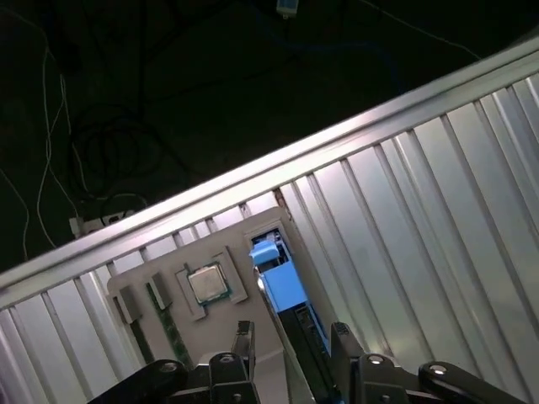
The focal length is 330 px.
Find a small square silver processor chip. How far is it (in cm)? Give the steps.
Pixel: (208, 284)
Edge pixels: (201, 267), (214, 299)
Size in pixels = √((214 − 201)² + (299 − 267)²) = 35 px
Real size ≈ 3.5 cm
Distance = focal length × real size ÷ size in pixels = 330 × 3.5 ÷ 35 = 33.0 cm
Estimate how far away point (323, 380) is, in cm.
20.6
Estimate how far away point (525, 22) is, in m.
1.211
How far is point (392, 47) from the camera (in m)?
1.202
